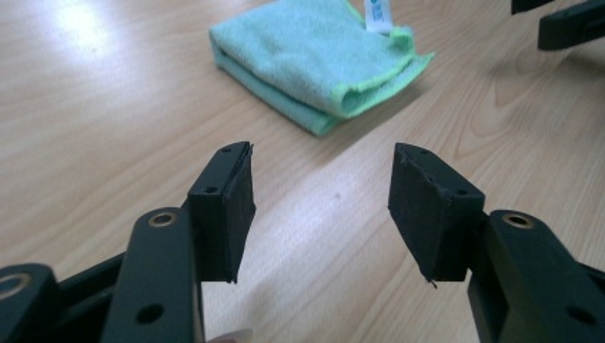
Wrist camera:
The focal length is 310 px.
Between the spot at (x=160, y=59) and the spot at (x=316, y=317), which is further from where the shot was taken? spot at (x=160, y=59)
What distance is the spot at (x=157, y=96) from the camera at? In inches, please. 8.3
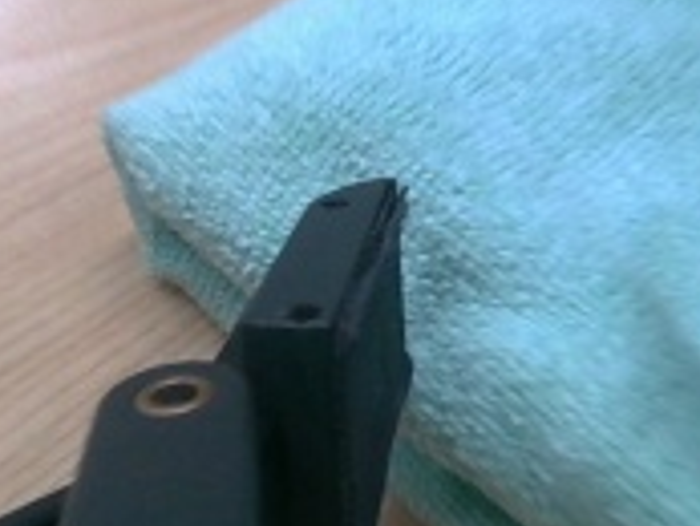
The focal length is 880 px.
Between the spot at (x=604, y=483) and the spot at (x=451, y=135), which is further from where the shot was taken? spot at (x=451, y=135)
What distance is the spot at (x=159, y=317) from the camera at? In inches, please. 5.7
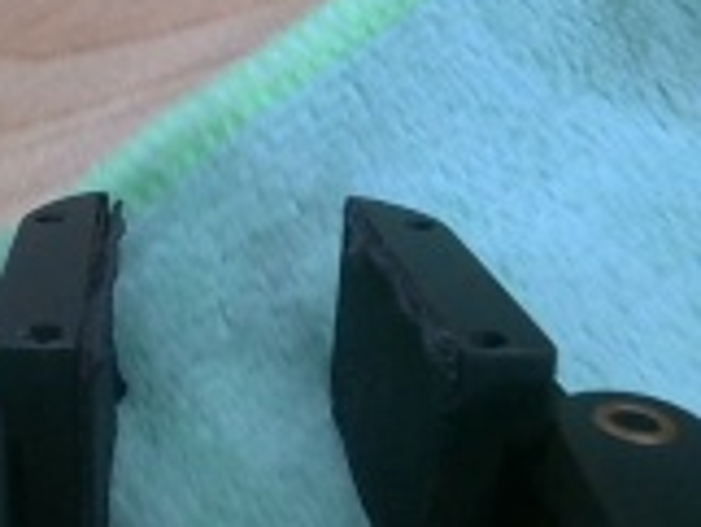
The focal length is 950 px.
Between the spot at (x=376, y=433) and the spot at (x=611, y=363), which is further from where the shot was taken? spot at (x=611, y=363)
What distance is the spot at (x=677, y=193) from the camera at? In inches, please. 5.0
